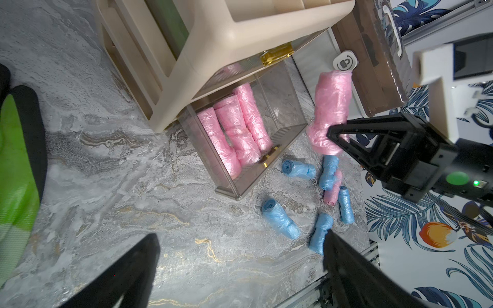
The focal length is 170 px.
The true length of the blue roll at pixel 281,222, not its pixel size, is 0.105 m.
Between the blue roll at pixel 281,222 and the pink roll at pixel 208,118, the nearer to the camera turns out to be the pink roll.
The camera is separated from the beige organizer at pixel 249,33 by 0.098 m.
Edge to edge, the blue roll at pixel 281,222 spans 0.043 m.
